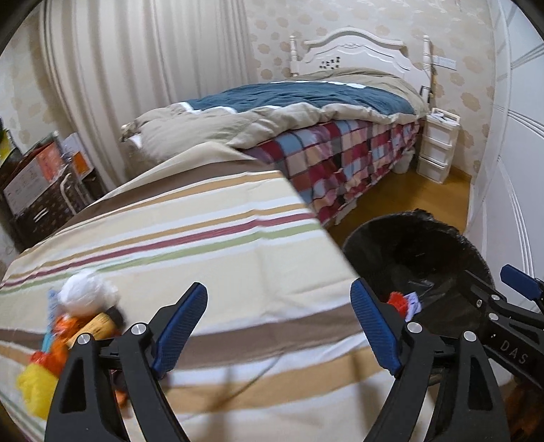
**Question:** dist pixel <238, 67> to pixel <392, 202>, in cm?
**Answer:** 207 centimeters

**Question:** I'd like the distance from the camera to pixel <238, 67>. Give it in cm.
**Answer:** 195 centimeters

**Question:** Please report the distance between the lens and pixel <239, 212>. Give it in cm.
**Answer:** 27 centimeters

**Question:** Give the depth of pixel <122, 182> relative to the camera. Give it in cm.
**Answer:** 162 centimeters

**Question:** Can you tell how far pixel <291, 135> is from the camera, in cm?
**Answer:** 55 centimeters

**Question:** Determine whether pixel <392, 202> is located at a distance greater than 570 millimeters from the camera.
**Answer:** yes

